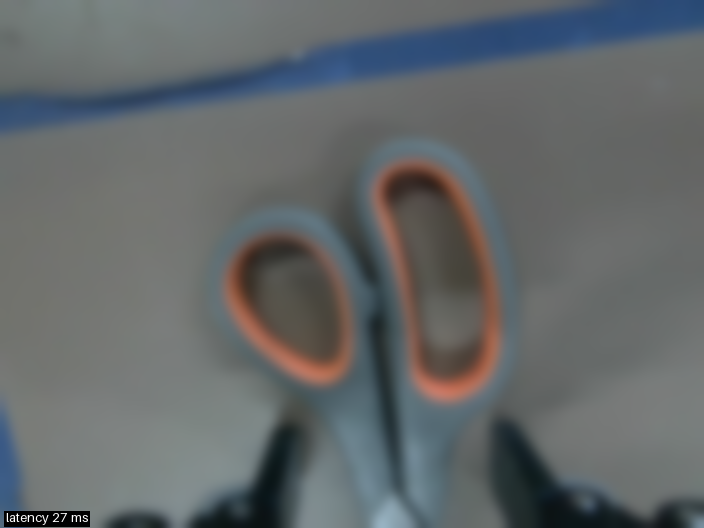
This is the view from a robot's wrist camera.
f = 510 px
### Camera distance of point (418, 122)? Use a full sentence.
The camera sees point (418, 122) at a depth of 13.4 cm.

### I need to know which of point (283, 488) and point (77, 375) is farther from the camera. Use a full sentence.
Out of point (283, 488) and point (77, 375), the one further from the camera is point (77, 375).

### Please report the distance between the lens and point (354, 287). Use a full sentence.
Seen from the camera, point (354, 287) lies at a depth of 13.5 cm.

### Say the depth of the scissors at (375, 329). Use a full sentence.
The scissors at (375, 329) sits 14.1 cm from the camera.

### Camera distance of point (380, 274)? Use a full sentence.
From the viewpoint of this photo, point (380, 274) is 13.7 cm away.

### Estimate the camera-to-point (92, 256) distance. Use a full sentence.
Point (92, 256) is at a depth of 14.2 cm.

